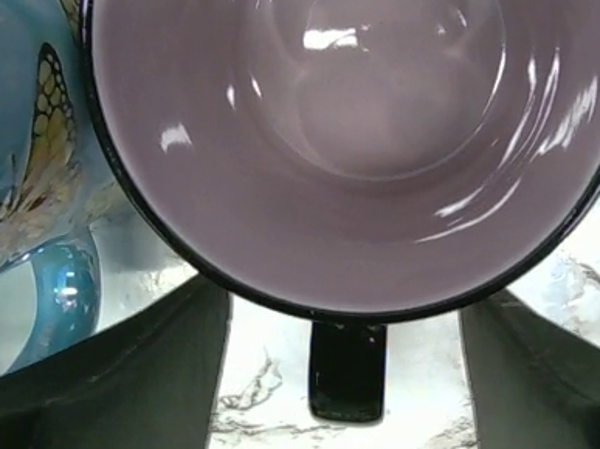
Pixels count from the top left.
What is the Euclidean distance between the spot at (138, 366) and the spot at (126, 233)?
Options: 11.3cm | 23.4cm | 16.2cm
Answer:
11.3cm
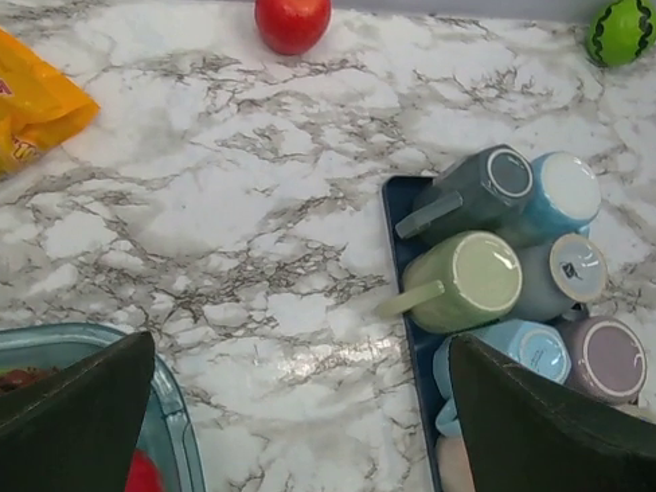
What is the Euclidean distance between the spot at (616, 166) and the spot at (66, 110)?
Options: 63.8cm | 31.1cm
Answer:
63.8cm
